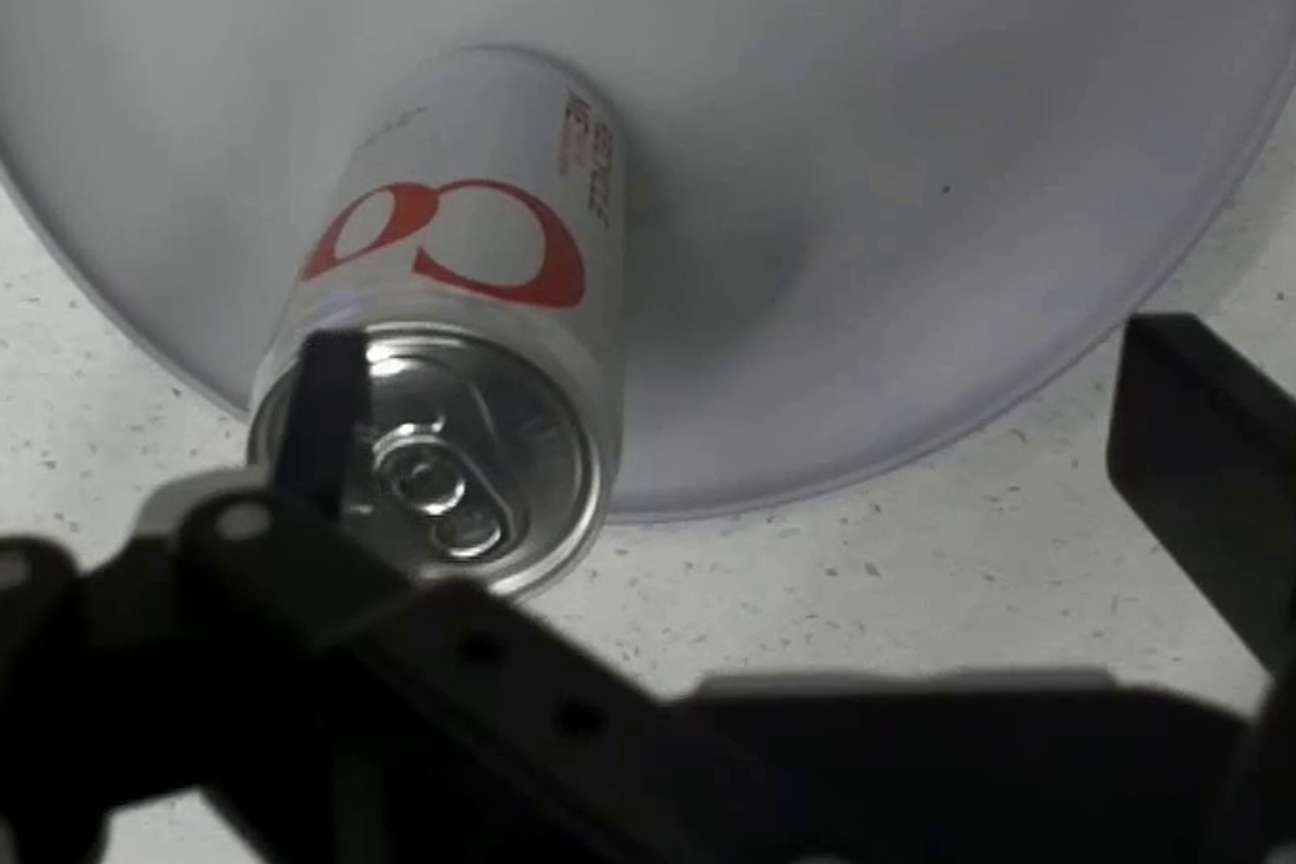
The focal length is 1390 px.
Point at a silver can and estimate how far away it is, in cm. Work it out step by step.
Position in the image: (467, 252)
Edge pixels: (311, 250), (623, 374)
Size in pixels = √((623 - 311)² + (374 - 250)²) = 336 px
Real size ≈ 5.1 cm
Distance from the camera = focal length · real size / size in pixels = 1390 · 5.1 / 336 = 21.1 cm
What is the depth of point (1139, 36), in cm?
26.3
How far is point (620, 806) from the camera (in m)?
0.08
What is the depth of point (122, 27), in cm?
28.2
